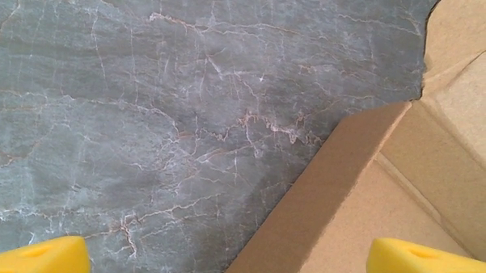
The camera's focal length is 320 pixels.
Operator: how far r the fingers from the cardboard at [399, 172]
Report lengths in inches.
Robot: roughly 6.5 inches
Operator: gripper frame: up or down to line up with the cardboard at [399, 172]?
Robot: down
